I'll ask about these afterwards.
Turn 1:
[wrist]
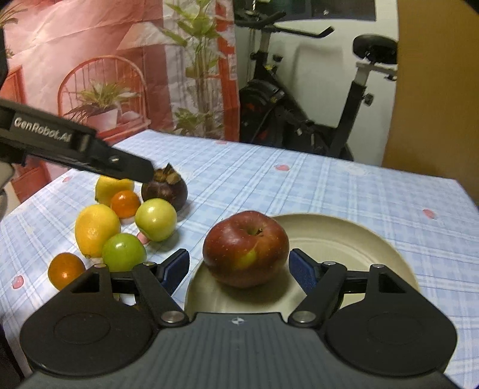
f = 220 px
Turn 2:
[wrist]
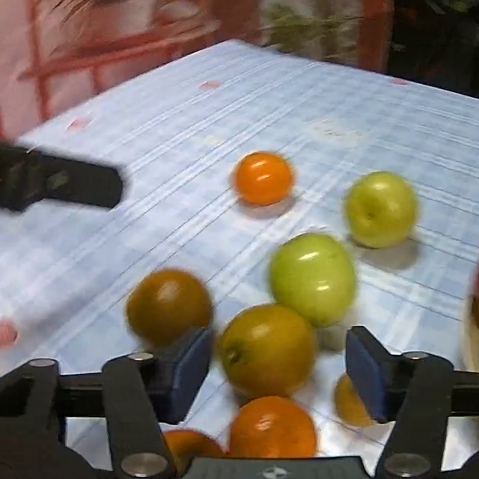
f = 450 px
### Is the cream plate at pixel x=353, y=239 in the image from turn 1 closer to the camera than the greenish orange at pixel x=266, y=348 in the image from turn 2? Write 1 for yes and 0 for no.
0

